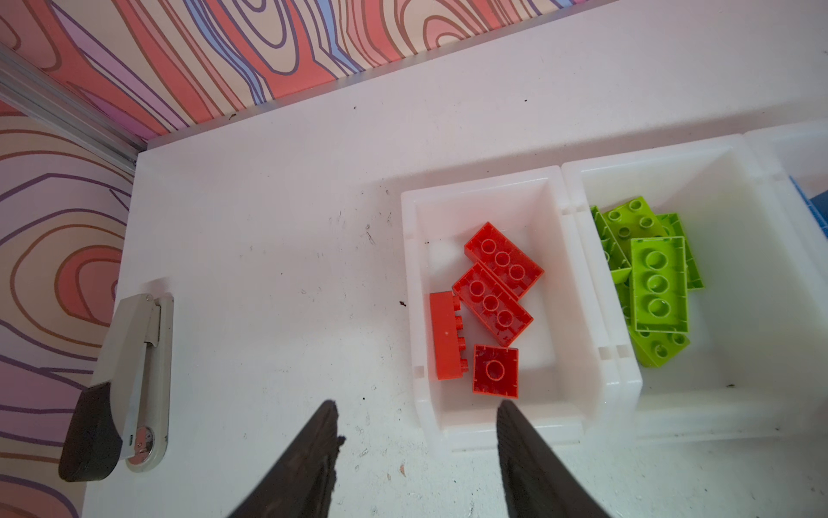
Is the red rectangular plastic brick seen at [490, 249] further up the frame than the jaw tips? yes
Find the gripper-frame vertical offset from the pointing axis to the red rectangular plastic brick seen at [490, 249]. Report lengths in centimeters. 2.8 down
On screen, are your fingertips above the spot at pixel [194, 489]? yes
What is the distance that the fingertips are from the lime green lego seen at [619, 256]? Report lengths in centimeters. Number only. 21.2
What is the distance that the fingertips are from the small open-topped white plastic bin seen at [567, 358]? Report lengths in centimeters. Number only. 17.1
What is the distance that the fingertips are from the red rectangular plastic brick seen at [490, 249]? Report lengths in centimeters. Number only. 19.2
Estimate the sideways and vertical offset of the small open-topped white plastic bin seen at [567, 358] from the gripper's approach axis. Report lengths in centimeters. 11.6 to the right, 7.7 down
